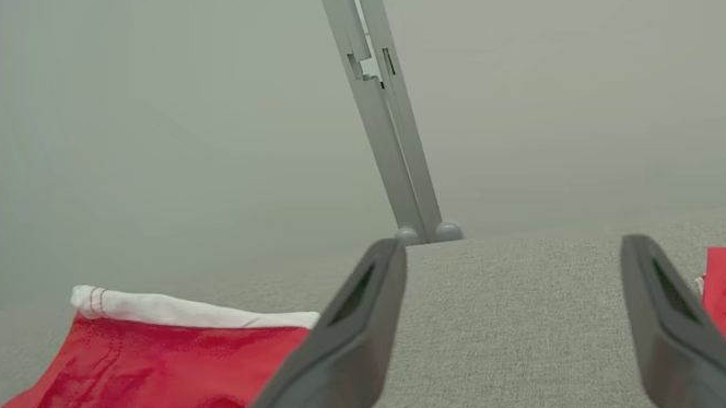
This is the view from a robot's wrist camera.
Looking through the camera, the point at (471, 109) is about 0.711 meters away.
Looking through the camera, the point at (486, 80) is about 0.686 meters away.
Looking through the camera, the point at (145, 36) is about 0.841 meters away.
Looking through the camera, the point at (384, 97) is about 0.753 meters away.
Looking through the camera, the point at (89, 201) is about 1.020 meters away.
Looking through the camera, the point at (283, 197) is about 0.883 meters away.
